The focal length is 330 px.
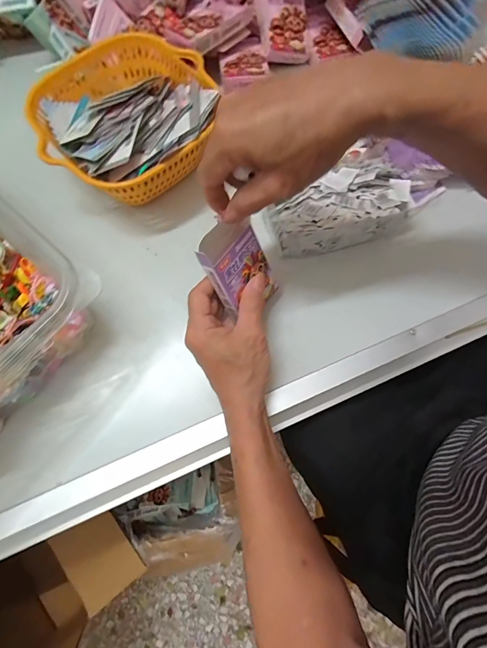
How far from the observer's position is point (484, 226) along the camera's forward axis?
1.446ft

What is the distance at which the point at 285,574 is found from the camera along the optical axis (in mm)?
260

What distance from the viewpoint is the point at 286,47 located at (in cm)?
48.2

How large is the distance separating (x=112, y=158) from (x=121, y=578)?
772 millimetres

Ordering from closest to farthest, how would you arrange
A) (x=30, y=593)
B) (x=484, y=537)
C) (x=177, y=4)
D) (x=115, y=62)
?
(x=484, y=537)
(x=115, y=62)
(x=177, y=4)
(x=30, y=593)

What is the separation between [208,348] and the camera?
31.0 centimetres

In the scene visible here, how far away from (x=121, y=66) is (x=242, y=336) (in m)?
0.410

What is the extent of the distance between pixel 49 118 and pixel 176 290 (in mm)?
263

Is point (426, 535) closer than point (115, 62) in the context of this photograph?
Yes

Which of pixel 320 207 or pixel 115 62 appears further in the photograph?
pixel 115 62

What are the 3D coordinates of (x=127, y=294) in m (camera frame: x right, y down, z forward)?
(-0.140, -0.036, 0.400)

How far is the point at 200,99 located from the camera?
0.386 m

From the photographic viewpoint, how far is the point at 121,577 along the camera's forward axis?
677mm

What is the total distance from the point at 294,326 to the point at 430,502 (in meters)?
0.209

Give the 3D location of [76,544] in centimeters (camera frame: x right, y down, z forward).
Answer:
(-34.0, 44.9, 67.9)

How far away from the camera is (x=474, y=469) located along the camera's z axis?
28.9cm

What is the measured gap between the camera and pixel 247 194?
254mm

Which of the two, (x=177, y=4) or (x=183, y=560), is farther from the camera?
(x=183, y=560)

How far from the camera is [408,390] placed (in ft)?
1.446

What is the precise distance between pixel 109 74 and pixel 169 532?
0.805 meters

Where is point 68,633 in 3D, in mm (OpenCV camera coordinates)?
(-459, 811, 875)

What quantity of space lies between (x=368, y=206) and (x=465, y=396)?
0.281 meters

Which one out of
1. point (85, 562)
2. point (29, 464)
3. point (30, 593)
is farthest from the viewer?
point (30, 593)
